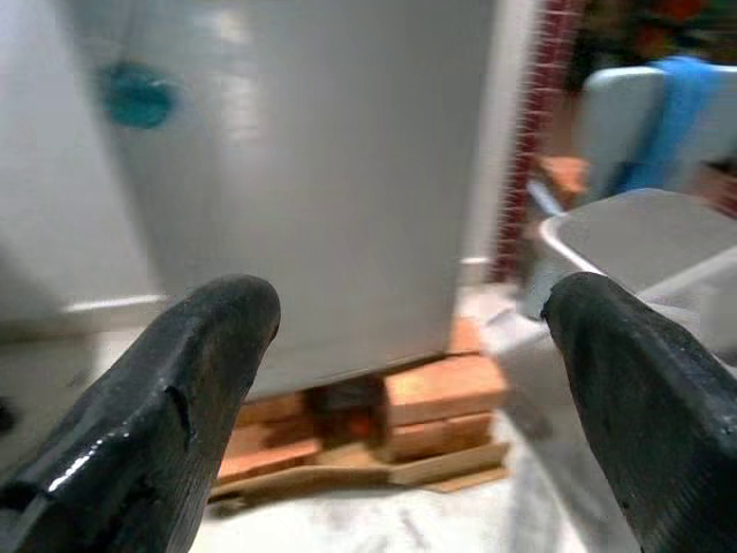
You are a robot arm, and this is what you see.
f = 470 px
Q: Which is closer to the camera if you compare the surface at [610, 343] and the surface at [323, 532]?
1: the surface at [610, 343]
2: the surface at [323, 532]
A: 1
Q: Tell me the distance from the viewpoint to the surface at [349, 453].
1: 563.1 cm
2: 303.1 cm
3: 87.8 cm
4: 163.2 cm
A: 3
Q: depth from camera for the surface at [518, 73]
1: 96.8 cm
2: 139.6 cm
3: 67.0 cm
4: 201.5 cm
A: 1
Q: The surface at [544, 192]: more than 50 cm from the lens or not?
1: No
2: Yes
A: 2
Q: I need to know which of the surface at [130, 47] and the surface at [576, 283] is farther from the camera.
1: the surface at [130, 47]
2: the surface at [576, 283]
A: 1
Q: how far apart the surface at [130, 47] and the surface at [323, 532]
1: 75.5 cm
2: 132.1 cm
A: 1
